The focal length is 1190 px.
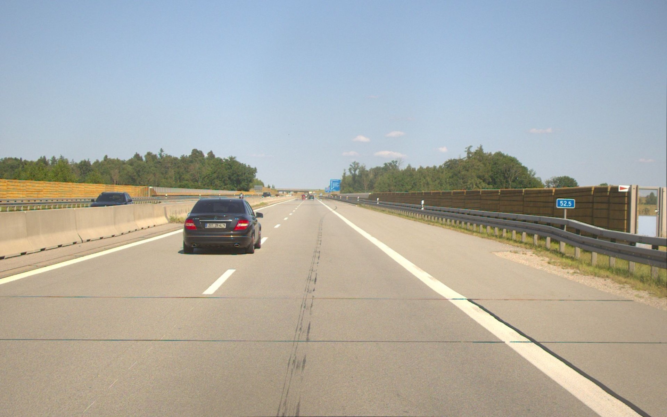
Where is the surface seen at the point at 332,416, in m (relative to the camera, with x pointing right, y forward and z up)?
(0.01, 8.06, -1.43)

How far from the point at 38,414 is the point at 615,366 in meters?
5.09

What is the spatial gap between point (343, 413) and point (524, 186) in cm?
4267

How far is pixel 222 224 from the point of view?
2720cm

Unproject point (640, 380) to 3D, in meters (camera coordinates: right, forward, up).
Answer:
(2.53, 9.73, -1.43)

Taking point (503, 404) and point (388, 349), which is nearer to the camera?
point (503, 404)

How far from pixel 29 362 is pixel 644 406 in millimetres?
5245

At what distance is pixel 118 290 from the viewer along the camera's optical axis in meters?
18.0

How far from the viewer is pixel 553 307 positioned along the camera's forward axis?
16.0m

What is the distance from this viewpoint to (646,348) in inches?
461

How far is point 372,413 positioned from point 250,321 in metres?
5.75

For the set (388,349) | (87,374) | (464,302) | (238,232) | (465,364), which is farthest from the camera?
(238,232)

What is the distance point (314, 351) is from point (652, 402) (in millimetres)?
3635

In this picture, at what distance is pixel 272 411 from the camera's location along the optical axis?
8180mm

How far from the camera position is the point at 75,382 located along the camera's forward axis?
369 inches

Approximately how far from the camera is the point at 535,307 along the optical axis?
52.4ft

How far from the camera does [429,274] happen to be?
22032mm

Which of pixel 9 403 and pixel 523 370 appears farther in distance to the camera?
pixel 523 370

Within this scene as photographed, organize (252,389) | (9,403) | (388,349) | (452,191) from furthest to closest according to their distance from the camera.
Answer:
(452,191) > (388,349) > (252,389) > (9,403)

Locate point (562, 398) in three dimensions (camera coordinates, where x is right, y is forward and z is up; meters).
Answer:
(1.70, 8.79, -1.43)

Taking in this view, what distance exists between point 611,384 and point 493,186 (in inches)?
1972

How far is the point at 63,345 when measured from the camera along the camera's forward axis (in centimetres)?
1152

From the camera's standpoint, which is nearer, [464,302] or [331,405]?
[331,405]
